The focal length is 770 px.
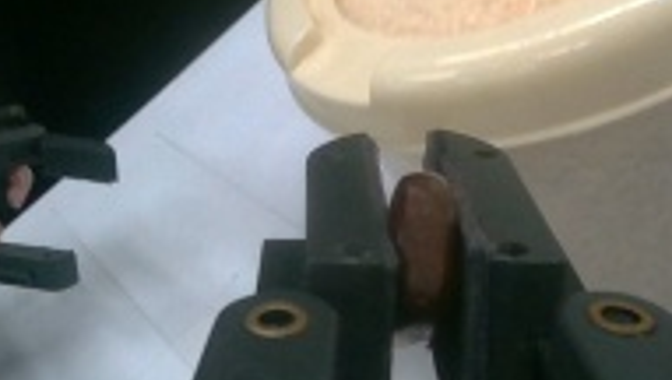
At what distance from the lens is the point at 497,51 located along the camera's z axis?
186 mm

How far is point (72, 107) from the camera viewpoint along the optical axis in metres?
1.272

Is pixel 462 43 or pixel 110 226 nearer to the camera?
pixel 462 43

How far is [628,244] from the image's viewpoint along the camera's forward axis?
23.2 cm

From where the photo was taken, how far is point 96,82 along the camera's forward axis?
1279mm

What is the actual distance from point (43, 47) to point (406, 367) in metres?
1.054

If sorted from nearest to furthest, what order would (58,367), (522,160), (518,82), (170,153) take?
1. (518,82)
2. (522,160)
3. (58,367)
4. (170,153)

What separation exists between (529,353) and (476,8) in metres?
0.164

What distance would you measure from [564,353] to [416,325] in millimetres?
24

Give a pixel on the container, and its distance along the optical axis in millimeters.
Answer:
(649, 29), 172 millimeters

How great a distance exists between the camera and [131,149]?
1.915ft

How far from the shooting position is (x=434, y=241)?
91 millimetres

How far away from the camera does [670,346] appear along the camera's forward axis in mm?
68

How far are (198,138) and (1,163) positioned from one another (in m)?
0.166

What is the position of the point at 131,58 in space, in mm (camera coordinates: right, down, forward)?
(-350, -228, 1302)

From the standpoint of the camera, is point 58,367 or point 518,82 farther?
point 58,367

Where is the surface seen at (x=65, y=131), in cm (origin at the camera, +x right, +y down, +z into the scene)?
(-45.3, -9.8, 127.3)

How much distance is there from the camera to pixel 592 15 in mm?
177

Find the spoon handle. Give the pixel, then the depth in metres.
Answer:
(423, 244), 0.091 metres
